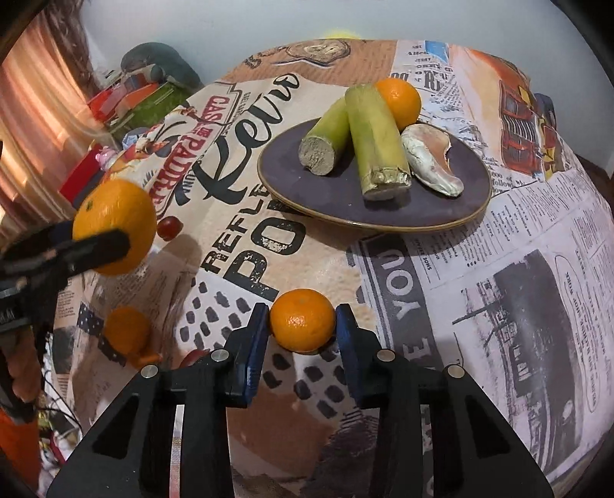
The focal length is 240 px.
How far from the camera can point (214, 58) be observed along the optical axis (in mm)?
963

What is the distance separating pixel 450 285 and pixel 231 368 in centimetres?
12.3

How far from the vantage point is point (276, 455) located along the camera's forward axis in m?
0.09

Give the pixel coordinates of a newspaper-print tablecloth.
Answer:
[518, 249]

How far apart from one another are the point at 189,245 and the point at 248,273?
0.07m

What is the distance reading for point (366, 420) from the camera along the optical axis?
3.60 inches

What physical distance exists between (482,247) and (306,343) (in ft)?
0.43

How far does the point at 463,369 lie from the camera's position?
0.06m

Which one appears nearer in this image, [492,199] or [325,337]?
[325,337]

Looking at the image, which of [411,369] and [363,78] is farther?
[363,78]

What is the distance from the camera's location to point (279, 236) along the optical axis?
16.7cm

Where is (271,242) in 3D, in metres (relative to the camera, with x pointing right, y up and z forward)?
(-0.020, 0.008, 0.166)

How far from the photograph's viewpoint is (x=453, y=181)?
135 mm

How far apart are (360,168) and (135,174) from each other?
0.29 meters

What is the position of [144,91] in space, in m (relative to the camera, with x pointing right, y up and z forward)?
(-0.906, 0.946, 0.906)

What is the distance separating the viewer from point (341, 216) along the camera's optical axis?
130 mm

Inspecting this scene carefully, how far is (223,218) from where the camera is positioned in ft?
0.64

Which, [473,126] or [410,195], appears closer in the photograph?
[410,195]
